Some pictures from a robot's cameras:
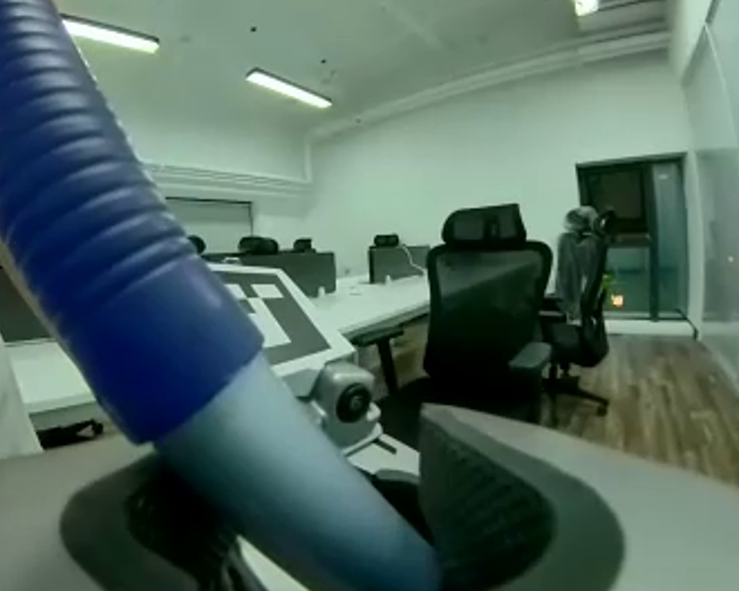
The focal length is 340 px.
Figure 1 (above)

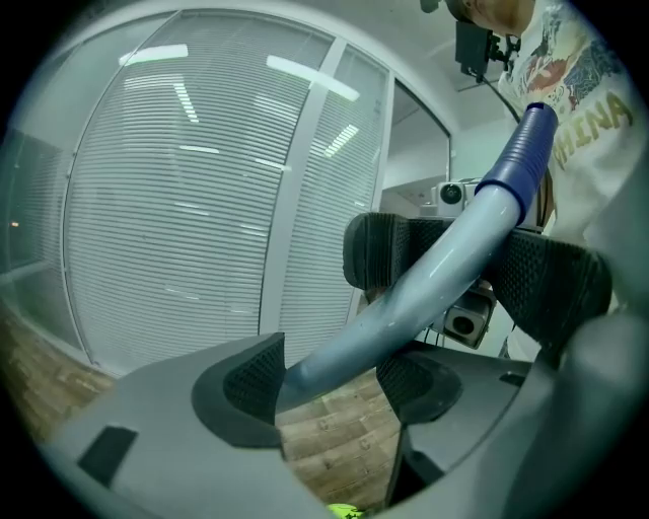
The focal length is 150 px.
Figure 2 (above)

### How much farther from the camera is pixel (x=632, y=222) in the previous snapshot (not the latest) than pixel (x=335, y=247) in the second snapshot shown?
2.58 m

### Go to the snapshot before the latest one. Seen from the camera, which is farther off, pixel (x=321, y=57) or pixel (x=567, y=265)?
pixel (x=321, y=57)

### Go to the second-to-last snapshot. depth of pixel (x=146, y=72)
3.15 m

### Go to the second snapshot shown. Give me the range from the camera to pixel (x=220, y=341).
0.59 m

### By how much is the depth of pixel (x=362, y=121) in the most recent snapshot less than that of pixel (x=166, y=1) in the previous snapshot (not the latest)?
1.50 m

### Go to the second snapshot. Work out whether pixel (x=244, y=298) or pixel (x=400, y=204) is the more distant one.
pixel (x=400, y=204)

